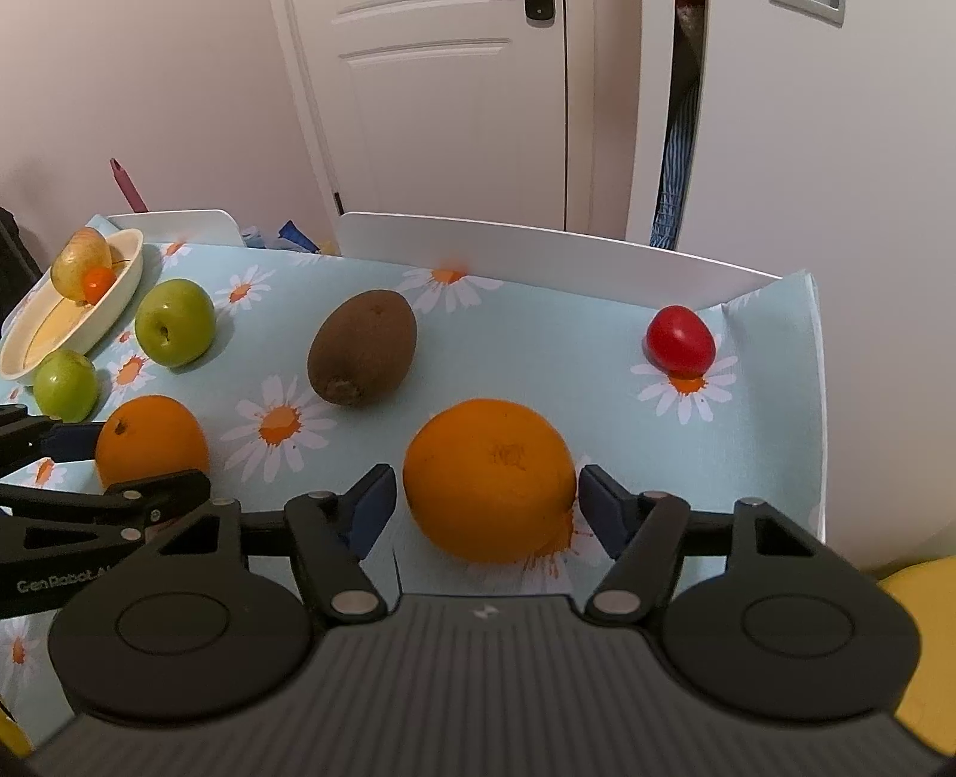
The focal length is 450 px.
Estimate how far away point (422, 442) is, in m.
0.129
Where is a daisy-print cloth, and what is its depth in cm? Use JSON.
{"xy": [722, 435], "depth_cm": 17.6}
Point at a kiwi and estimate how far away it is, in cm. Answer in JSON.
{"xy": [363, 349], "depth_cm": 18.6}
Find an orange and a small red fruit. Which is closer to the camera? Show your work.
Orange: at (486, 473), depth ≈ 11.8 cm
Small red fruit: at (682, 346), depth ≈ 19.0 cm
Compare the depths: 11.8 < 19.0
Answer: orange
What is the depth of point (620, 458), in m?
0.178
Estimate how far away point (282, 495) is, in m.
0.177
